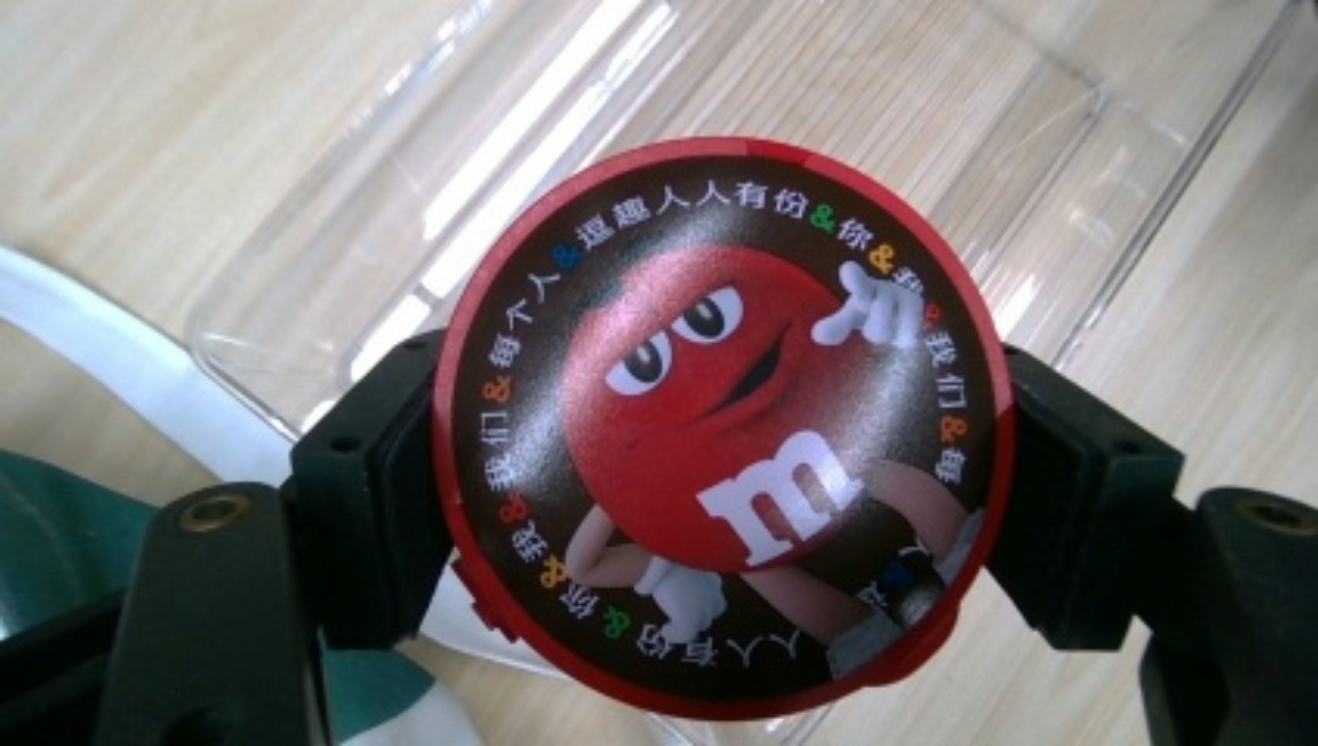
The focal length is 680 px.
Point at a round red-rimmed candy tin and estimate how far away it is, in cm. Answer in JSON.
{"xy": [725, 390], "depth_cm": 7.5}
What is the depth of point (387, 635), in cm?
7.4
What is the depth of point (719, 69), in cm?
23.9
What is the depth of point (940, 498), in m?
0.076
